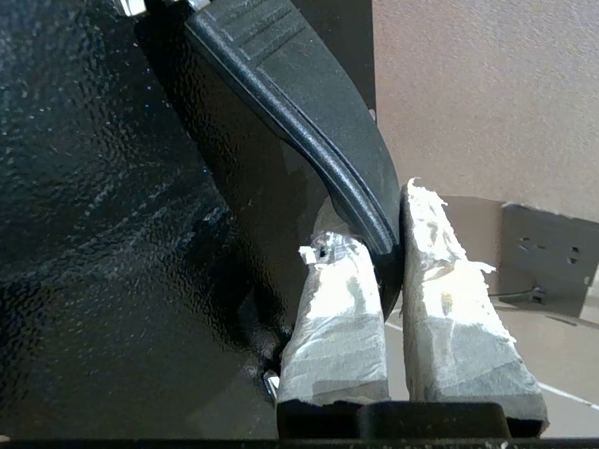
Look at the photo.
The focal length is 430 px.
The range from the camera to pixel (432, 55) is 32.0 cm.
The z-distance from the camera to pixel (437, 165) is 39.9 cm.
The range from the camera to pixel (581, 44) is 25.3 cm.
Going straight from pixel (226, 362) to pixel (581, 44) covers 28.6 cm.
Looking through the camera, pixel (226, 362) is about 14.3 cm away.
Pixel (177, 259) sits 12.0 cm from the camera.
